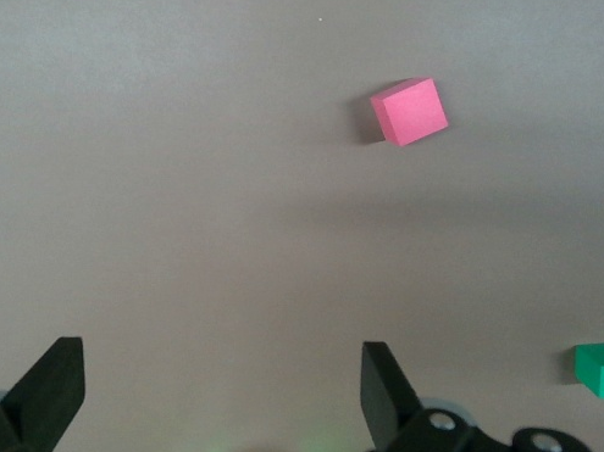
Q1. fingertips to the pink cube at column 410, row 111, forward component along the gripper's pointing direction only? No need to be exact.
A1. 0.38m

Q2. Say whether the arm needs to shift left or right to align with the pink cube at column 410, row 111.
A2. right

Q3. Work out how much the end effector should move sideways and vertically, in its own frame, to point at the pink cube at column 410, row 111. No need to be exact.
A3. 0.19m to the right, 0.12m up

